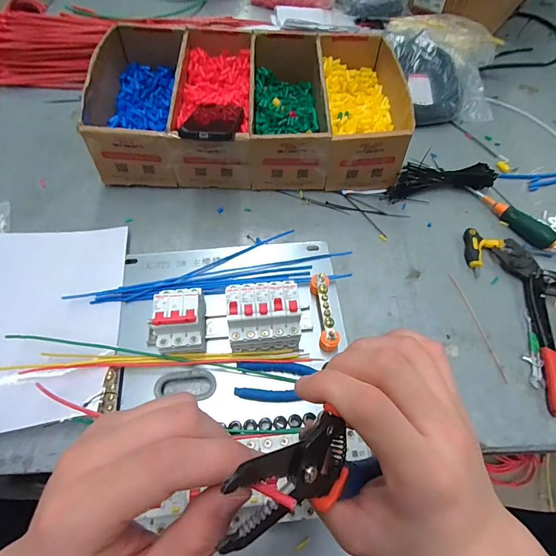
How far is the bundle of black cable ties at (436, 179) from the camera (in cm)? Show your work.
Edges: (385, 192), (498, 175)
Real span ≈ 20.5 cm
Span in the image = √((498 − 385)² + (192 − 175)²) = 114 px
Focal length ≈ 360 px
Depth = focal length × real span ÷ span in the image = 360 × 20.5 ÷ 114 = 64.7 cm
